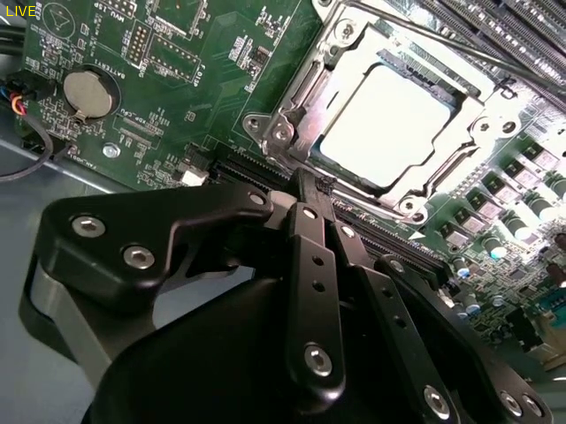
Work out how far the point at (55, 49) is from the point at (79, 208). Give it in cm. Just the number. 10.5
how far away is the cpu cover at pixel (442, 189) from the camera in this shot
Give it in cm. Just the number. 16.8
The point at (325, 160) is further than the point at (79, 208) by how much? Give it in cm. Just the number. 8.2
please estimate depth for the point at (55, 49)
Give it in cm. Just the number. 14.1
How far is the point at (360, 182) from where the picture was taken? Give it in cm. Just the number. 16.3
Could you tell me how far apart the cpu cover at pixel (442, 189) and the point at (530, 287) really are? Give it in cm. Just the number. 9.3
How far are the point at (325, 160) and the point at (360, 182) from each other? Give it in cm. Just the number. 2.1
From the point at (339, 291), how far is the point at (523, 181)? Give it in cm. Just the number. 11.0
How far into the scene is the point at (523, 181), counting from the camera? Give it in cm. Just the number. 15.5
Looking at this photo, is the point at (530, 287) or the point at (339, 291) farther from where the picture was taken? point at (530, 287)
